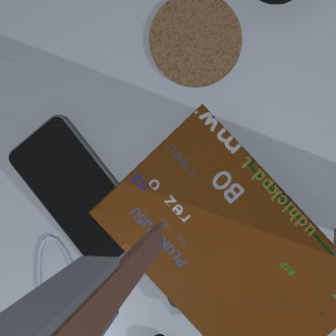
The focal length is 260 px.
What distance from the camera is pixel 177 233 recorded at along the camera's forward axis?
0.567ft

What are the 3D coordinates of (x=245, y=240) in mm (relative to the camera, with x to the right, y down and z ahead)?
(49, 46, 162)

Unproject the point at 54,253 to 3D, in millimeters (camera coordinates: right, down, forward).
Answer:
(-109, 85, 297)

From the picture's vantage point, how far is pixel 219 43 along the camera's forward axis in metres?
0.24

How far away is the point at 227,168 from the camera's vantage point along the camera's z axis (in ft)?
0.53

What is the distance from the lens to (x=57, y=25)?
0.28 m

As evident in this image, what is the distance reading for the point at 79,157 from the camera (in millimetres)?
275

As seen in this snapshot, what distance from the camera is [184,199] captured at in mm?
170

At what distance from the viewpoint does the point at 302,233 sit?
153 mm

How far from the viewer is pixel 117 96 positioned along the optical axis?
270mm

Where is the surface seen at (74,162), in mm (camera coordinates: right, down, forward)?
(-85, -6, 276)

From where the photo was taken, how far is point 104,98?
274 mm
